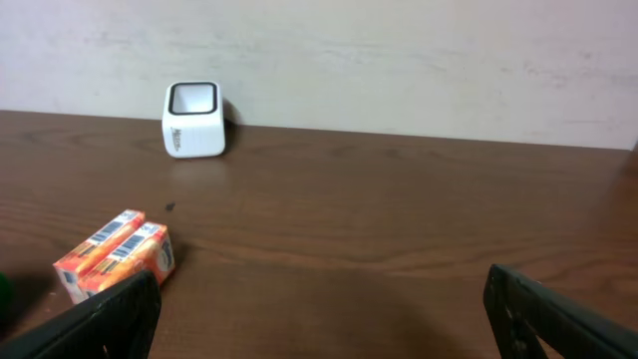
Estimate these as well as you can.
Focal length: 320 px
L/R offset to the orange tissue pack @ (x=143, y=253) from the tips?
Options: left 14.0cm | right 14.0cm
left 14.0cm
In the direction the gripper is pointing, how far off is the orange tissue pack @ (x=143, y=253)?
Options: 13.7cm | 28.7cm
13.7cm
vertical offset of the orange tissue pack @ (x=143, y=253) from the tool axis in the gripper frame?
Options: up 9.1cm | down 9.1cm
down 9.1cm
